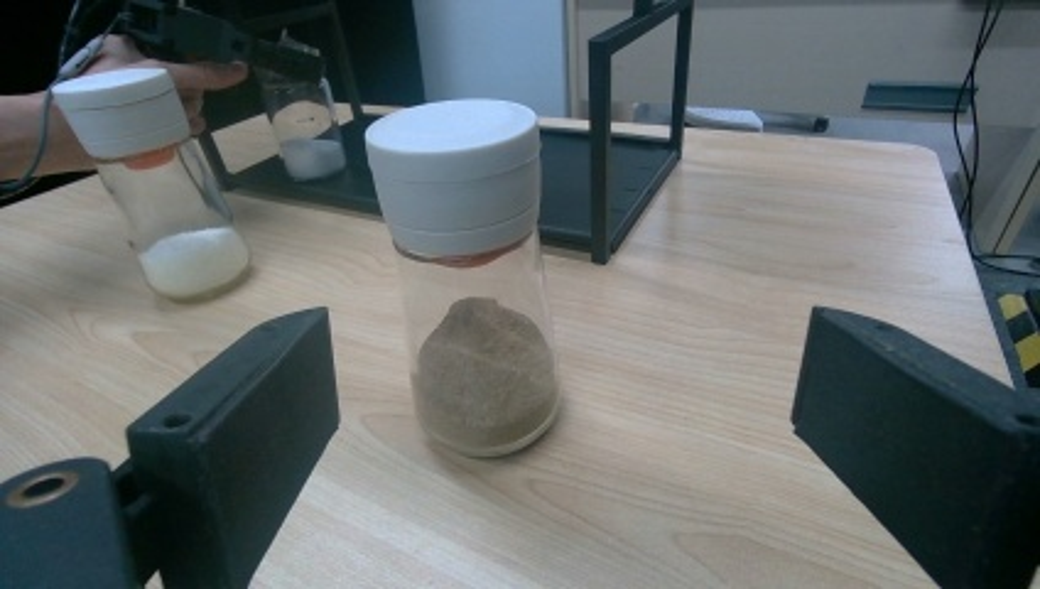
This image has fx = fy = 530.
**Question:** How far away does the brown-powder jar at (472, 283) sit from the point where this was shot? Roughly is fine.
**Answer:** 0.19 m

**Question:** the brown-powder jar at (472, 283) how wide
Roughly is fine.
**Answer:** 0.05 m

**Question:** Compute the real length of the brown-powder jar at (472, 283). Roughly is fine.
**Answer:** 0.15 m

